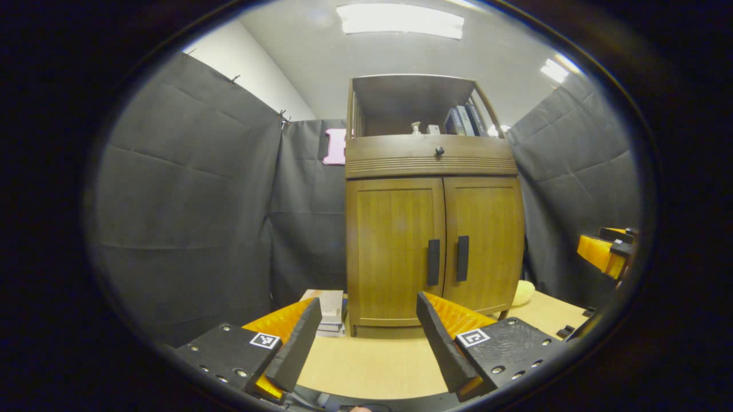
Find the distance between the shoe cabinet at x=432, y=229 and the camera. (in inches) No need to be exact.
Estimated at 19 inches.
Can you estimate how far the point at x=476, y=274 is from the point at x=471, y=194 (inches)? No need to be exact.
Straight line: 10 inches.
Given 40 inches, is the point at x=471, y=194 nearer the camera than that? Yes or no?
yes
Give me the depth of the point at x=444, y=256. (in inches) No need to be exact.
About 18 inches from the camera.
Guess how far the point at x=464, y=166 is from the lens. (in inches) No need to be exact.
It's roughly 19 inches from the lens.
The point at x=476, y=274 and the point at x=239, y=293: which of them is farther from the lens?
The point at x=239, y=293 is farther.
Camera-to-point at x=412, y=179 range (inches)? No need to be exact.
I'd say 20 inches.
